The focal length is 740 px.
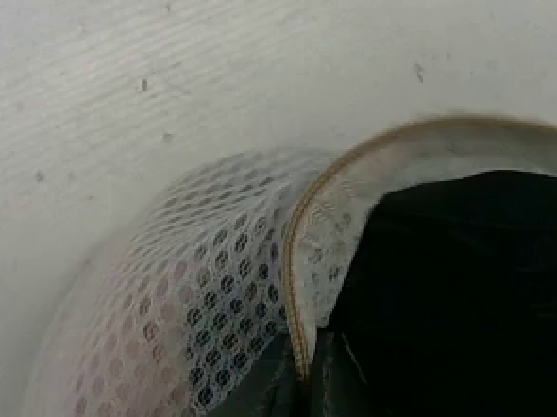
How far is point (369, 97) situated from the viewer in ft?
0.884

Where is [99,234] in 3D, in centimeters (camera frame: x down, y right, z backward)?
(0.9, -5.7, -24.4)

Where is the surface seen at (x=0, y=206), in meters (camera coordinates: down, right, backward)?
(0.000, -0.085, -0.237)

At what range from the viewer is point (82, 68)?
0.243 meters

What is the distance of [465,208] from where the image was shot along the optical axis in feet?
0.633

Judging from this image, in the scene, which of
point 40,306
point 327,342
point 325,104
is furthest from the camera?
point 325,104

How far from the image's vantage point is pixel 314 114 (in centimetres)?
26.4

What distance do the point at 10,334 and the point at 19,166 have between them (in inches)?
2.05

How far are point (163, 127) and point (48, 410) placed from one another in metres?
0.095

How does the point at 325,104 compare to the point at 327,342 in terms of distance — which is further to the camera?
the point at 325,104

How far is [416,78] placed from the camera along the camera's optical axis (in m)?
0.274

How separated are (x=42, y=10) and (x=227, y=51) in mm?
59

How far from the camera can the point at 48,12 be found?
0.241 m

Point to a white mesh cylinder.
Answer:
[176, 327]

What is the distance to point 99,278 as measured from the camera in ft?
0.765

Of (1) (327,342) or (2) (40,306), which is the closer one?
(1) (327,342)

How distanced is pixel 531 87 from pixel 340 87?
0.270 ft

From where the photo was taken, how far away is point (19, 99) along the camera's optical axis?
238mm
